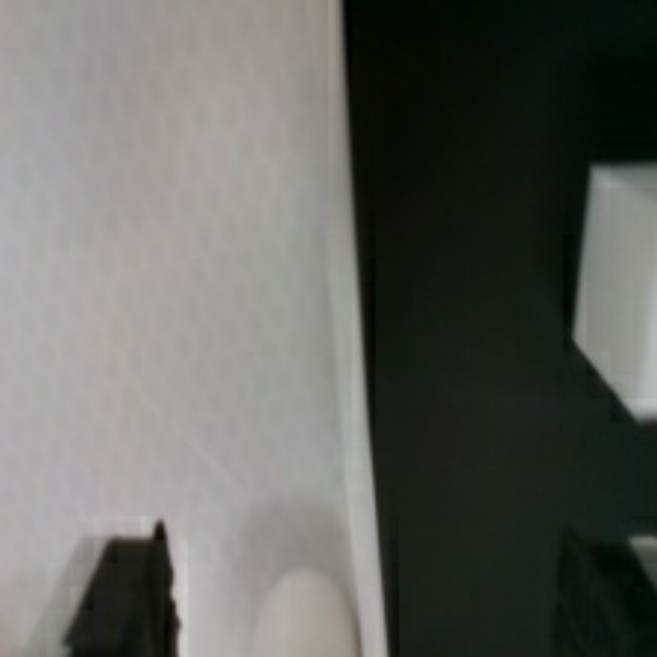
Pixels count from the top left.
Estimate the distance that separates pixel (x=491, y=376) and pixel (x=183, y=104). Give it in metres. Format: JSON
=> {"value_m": 0.102}
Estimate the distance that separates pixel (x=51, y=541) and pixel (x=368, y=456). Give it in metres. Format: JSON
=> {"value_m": 0.103}
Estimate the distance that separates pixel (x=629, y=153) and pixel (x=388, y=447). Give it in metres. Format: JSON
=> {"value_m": 0.086}
